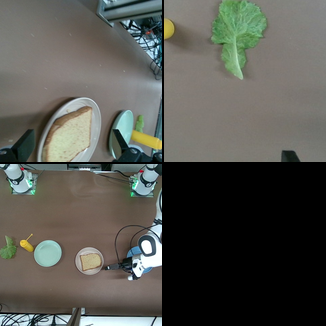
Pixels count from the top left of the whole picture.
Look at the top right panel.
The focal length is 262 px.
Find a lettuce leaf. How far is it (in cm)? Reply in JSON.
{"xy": [238, 29], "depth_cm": 57.0}
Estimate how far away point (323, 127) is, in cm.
61.5
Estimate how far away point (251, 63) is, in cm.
60.0
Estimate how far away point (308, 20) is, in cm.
57.4
